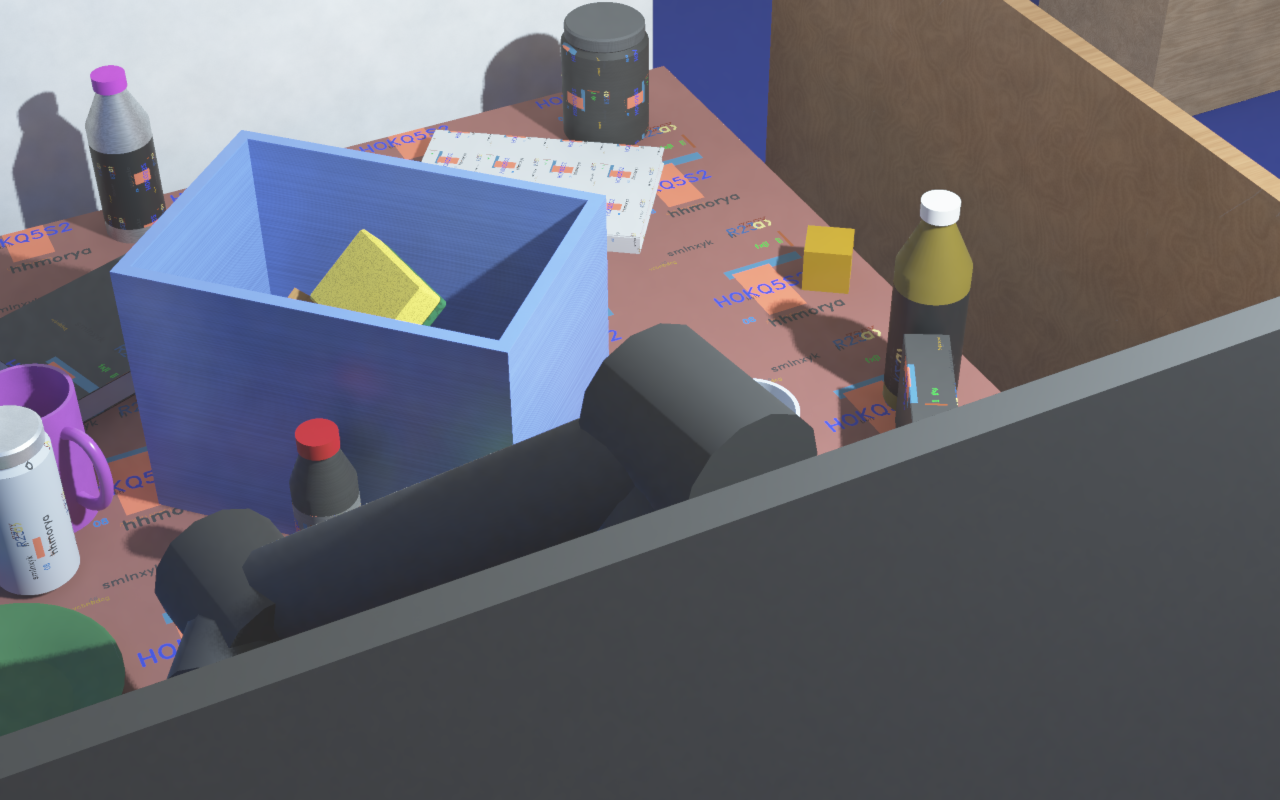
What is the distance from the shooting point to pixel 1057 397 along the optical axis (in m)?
0.87

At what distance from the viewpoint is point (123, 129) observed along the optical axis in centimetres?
172.2

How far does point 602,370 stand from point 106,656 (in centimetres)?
52.2

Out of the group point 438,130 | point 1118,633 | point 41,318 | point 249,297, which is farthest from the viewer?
point 438,130

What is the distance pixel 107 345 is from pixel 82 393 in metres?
0.06

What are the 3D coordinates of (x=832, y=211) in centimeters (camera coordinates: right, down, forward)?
(20.5, -20.1, 208.7)

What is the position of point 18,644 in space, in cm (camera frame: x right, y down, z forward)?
(-44.0, 17.3, 138.9)

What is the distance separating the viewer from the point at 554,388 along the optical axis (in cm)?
142.2

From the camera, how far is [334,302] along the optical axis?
4.704 feet

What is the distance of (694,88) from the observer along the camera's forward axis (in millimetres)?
3328

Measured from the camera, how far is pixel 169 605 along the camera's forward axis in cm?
122.4

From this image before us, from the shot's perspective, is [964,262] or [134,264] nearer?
[134,264]

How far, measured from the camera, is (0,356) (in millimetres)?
1620

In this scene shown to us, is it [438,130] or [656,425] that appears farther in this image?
[438,130]

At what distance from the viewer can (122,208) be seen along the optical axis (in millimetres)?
1767

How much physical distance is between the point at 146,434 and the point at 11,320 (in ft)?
0.87

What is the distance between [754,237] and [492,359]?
539 millimetres
